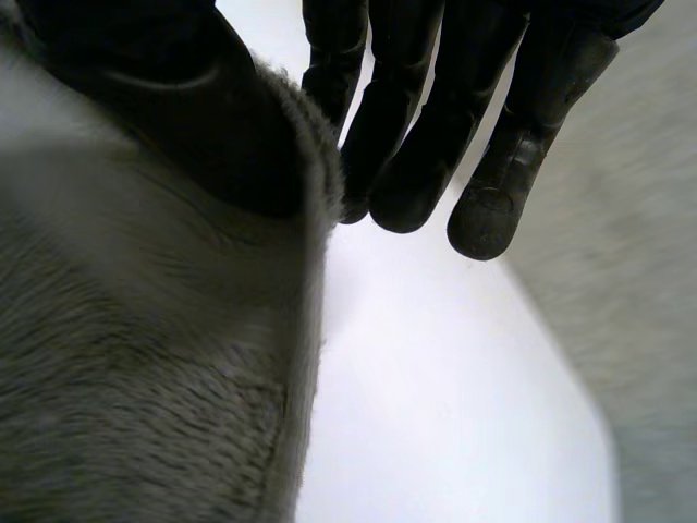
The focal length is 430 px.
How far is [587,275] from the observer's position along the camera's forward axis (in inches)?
22.99

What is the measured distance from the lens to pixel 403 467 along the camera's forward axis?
0.819 feet

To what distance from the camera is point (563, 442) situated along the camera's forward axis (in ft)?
1.498

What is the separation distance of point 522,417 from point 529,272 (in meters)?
0.267

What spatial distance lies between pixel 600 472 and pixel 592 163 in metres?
0.380

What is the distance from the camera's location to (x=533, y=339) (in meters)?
0.559

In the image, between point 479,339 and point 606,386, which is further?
point 606,386

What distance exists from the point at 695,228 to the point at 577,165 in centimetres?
15.3

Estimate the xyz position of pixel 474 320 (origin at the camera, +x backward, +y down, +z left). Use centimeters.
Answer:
(-44.8, 6.6, -13.5)

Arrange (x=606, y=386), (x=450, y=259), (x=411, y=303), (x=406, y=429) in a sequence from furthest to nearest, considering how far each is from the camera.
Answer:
1. (x=606, y=386)
2. (x=450, y=259)
3. (x=411, y=303)
4. (x=406, y=429)

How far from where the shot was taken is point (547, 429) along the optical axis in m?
0.440

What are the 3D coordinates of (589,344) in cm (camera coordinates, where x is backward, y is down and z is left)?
(-60.4, 12.3, -34.7)

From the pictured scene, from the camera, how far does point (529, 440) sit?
15.51 inches

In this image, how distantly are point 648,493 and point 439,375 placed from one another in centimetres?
51.8

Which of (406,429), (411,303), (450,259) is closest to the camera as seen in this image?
(406,429)

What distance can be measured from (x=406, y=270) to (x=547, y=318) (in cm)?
33.5

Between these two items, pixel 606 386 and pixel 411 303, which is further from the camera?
pixel 606 386

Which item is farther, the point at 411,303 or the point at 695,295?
the point at 695,295

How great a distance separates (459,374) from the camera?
0.362 metres

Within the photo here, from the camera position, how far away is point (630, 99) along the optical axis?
0.515 meters

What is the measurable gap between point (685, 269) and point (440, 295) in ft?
1.139

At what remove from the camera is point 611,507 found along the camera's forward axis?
0.483 m

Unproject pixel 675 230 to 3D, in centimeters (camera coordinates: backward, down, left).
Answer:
(-52.4, -3.4, -40.8)
